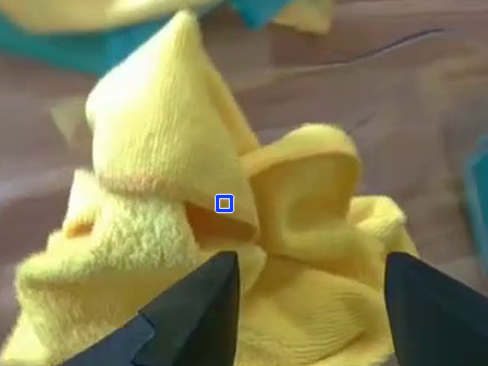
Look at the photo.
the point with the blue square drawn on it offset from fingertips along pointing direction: 0.061 metres
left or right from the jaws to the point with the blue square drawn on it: left
